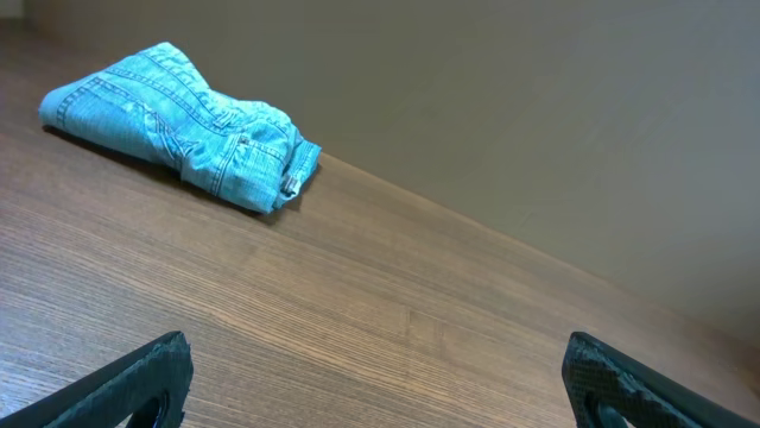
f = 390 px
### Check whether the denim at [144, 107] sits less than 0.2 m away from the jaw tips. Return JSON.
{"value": false}

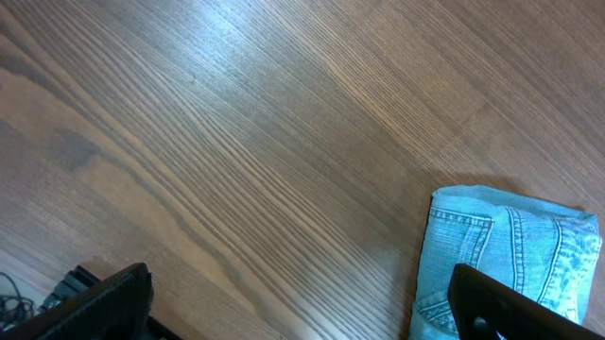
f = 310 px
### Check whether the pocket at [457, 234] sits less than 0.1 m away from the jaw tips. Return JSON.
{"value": false}

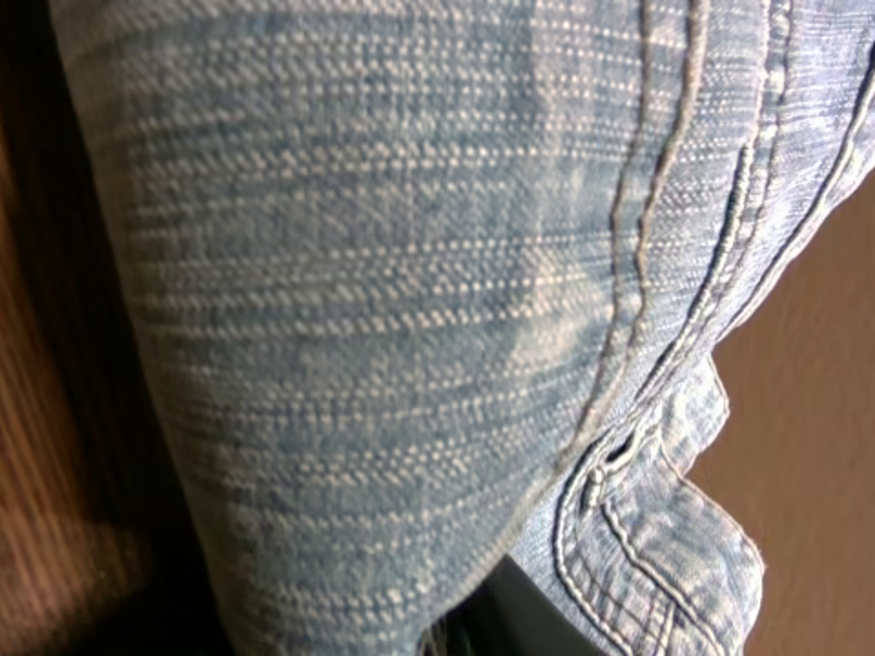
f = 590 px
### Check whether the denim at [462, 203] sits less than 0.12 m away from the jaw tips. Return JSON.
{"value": true}

